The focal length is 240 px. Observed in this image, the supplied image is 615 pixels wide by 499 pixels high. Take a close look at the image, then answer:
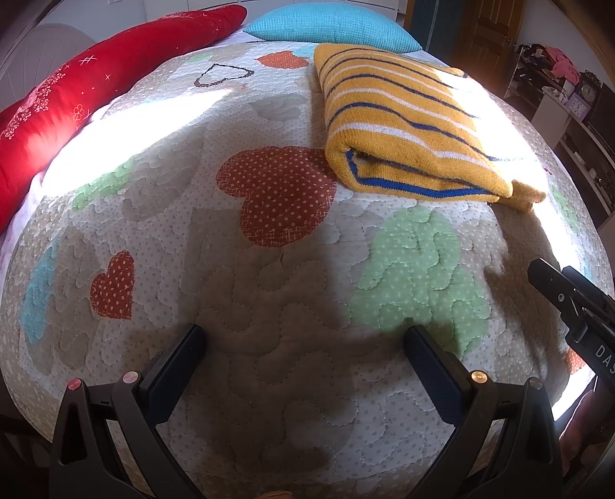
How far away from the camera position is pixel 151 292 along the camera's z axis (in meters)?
0.111

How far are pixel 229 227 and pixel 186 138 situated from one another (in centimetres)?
13.3

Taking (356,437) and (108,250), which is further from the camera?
(108,250)

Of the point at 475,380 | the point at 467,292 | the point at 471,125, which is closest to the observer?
the point at 475,380

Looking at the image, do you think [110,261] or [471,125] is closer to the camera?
[110,261]

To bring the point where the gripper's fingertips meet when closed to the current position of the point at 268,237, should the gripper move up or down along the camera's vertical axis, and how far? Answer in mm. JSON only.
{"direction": "up", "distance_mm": 45}

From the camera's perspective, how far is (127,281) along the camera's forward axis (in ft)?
0.368

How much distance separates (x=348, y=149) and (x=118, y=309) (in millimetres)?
160

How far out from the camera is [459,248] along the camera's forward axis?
0.424 ft

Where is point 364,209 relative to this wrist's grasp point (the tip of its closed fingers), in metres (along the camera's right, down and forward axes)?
(0.037, -0.064, 0.011)

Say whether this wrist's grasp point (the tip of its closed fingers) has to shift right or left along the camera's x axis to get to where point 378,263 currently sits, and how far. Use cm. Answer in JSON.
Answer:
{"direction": "right", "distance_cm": 3.9}

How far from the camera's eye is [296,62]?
12.40 inches

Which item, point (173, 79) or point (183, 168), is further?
point (173, 79)

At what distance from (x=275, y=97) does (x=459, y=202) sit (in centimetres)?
22.2

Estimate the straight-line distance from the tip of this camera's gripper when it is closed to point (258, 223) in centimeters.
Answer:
6.1

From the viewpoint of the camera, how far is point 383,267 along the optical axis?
0.121 m

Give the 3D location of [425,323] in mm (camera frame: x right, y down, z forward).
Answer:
(61, 35, 106)

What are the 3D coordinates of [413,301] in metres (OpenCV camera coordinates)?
(0.056, 0.024, 0.112)

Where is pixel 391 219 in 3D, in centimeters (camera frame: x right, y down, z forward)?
(5.2, -2.3, 13.7)

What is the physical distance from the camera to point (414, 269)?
12.1 centimetres

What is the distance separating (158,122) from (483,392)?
13.86 inches

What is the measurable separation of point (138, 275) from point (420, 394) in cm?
16.7

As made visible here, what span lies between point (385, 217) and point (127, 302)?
163 mm

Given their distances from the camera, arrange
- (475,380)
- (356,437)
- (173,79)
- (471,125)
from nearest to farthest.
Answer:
(475,380) → (356,437) → (471,125) → (173,79)

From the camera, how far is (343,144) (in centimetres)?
11.5

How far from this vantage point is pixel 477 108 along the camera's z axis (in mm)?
145

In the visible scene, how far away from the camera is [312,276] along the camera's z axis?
0.118 metres
